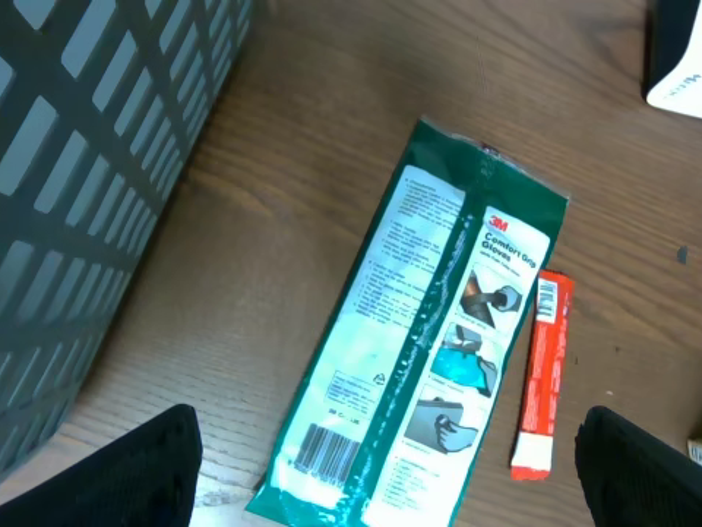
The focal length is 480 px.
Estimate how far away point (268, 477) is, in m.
0.307
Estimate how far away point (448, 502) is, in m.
0.329
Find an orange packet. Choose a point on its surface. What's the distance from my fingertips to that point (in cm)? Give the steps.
Where the fingertips would meet: pixel (380, 432), depth ≈ 9.5 cm
Orange packet: pixel (555, 286), depth ≈ 37.3 cm
Ahead = object depth − fingertip depth = 37.3 − 9.5 = 27.8 cm
Right of the fingertips ≈ 13.4 cm
Down from the fingertips ≈ -1.6 cm
Distance = √(ahead² + right² + down²) = √(27.8² + 13.4² + (-1.6)²) = 30.9 cm
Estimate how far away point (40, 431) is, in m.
0.225
